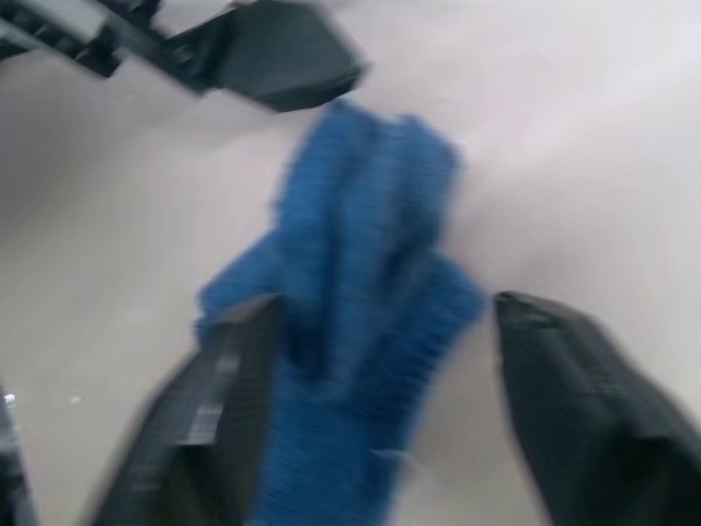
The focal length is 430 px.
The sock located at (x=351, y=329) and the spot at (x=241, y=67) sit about 8.6 cm from each other.
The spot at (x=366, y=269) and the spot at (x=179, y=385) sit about 5.3 cm from each other.
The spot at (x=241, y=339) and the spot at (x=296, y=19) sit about 10.2 cm from each other.
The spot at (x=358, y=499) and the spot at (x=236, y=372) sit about 5.8 cm from each other.
